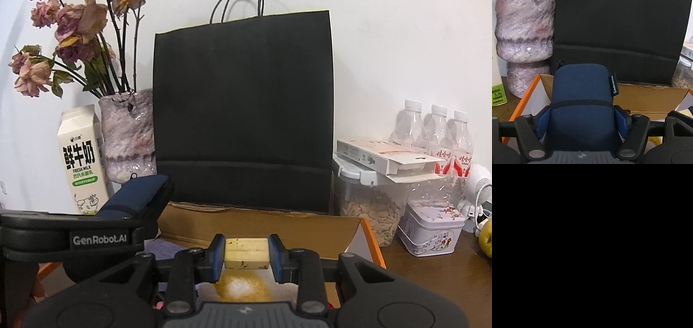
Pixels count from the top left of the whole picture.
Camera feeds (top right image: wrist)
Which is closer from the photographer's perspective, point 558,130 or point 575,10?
point 558,130

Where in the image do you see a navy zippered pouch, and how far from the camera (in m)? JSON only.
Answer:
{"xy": [582, 98], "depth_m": 0.138}

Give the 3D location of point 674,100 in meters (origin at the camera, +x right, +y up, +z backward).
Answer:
(0.183, -0.043, -0.308)

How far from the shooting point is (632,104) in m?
0.312

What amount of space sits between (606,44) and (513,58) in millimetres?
168

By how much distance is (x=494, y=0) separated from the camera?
9.47 inches

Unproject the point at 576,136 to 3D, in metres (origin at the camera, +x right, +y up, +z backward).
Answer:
(-0.012, -0.044, -0.118)

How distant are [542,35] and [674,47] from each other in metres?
0.252

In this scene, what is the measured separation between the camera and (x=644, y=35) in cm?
26.3

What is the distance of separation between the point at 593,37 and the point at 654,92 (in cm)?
16.2

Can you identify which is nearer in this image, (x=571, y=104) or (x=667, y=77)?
(x=571, y=104)

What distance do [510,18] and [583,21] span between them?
0.410 feet

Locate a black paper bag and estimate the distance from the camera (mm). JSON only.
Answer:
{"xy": [622, 25], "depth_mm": 255}

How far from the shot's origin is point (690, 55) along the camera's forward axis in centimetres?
30.4

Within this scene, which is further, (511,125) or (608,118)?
(608,118)

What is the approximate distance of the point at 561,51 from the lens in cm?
27.0

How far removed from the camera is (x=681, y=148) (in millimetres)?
60

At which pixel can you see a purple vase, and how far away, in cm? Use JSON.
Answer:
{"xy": [523, 35], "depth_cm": 23.1}

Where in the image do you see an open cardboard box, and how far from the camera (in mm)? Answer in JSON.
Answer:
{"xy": [645, 96], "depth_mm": 300}

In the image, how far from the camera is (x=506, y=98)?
0.289m

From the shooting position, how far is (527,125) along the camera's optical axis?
8.6 cm
